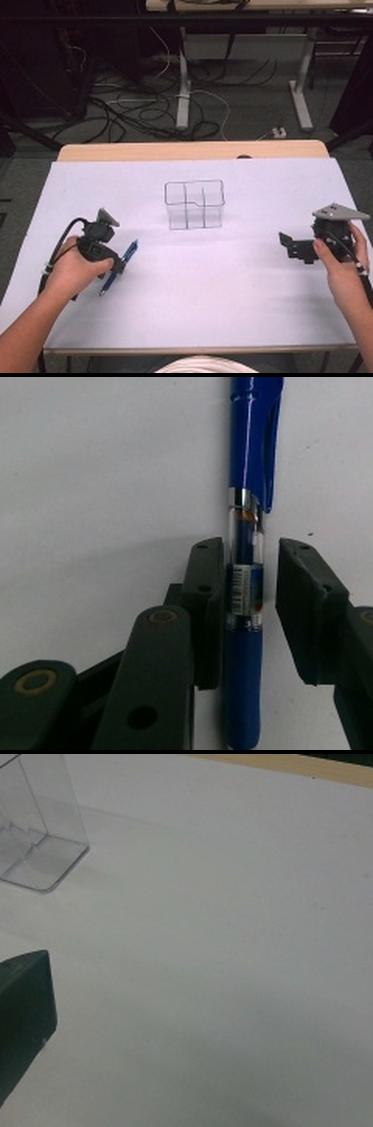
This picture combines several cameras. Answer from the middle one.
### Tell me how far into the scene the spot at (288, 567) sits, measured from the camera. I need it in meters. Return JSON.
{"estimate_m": 0.087}

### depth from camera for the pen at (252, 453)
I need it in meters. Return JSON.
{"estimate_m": 0.098}

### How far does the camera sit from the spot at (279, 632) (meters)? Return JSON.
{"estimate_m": 0.114}

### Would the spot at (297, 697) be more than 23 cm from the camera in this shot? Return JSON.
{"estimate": false}

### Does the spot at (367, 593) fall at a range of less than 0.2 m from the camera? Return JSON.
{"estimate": true}

